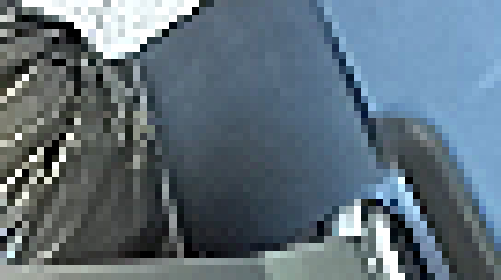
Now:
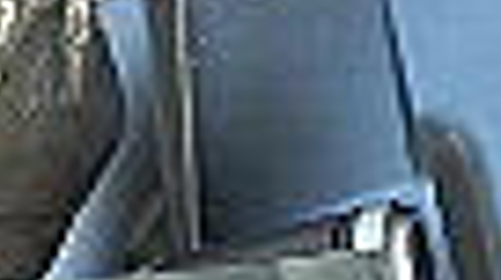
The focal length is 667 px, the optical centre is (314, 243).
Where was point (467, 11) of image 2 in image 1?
[401, 11]
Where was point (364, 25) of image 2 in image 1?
[310, 50]
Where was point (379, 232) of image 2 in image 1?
[358, 223]
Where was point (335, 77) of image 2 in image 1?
[292, 103]
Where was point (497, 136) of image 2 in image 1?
[454, 119]
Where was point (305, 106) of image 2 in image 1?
[270, 137]
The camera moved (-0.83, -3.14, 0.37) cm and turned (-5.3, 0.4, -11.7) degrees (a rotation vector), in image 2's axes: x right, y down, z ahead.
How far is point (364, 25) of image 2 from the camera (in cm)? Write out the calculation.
Same point in image 1: (310, 50)
Lens distortion: small
With the camera's turn undone = (310, 50) rotated by (5.3, -0.4, 11.7) degrees = (352, -16)
Shift in y = -16 - 25 = -41 px
Pixels from centre = -16 - 243 = -259 px
Depth = (focal length * move down - pixels from centre * move ahead) / shift = (667 * (-3.14) - (-259) * 0.37) / (-41) = (-2094.38 - (-95.83)) / (-41) = -1998.55 / (-41) = 48.7 cm
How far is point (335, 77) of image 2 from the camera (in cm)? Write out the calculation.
Same point in image 1: (292, 103)
Lens distortion: small
With the camera's turn undone = (292, 103) rotated by (5.3, -0.4, 11.7) degrees = (323, 35)
Shift in y = 35 - 77 = -42 px
Pixels from centre = 35 - 243 = -208 px
Depth = (focal length * move down - pixels from centre * move ahead) / shift = (667 * (-3.14) - (-208) * 0.37) / (-42) = (-2094.38 - (-76.96)) / (-42) = -2017.42 / (-42) = 48.0 cm
